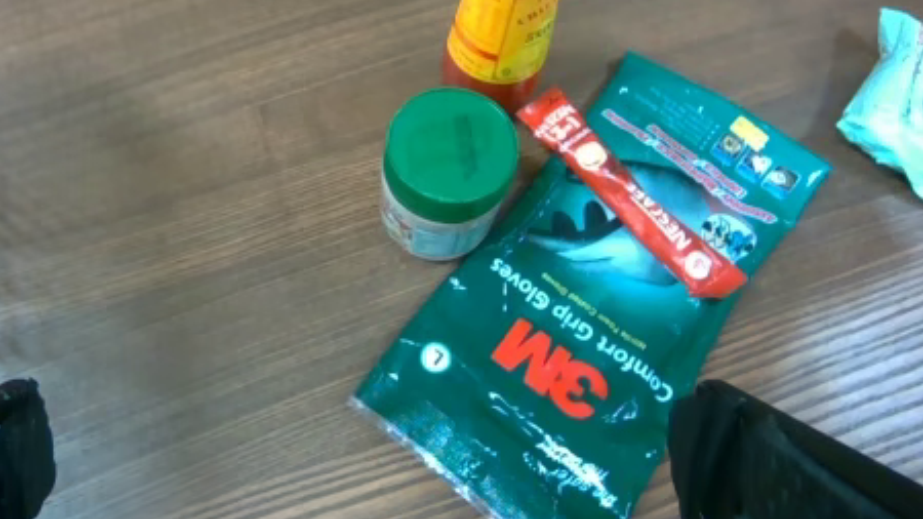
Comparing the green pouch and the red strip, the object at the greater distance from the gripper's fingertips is the red strip.
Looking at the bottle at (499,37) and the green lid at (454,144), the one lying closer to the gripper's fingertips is the green lid.
